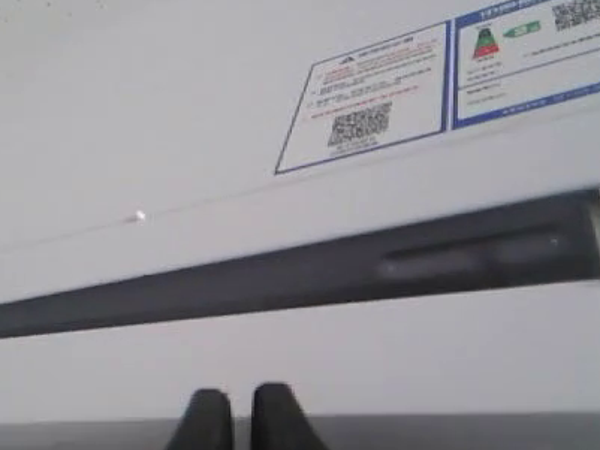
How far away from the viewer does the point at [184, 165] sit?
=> Approximately 8.6 in.
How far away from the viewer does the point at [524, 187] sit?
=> Approximately 5.9 in.
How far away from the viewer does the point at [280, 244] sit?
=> Approximately 6.5 in.
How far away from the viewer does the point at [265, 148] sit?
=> Approximately 8.2 in.
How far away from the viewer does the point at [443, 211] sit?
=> Approximately 6.0 in.
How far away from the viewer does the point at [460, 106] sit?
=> Approximately 7.2 in.
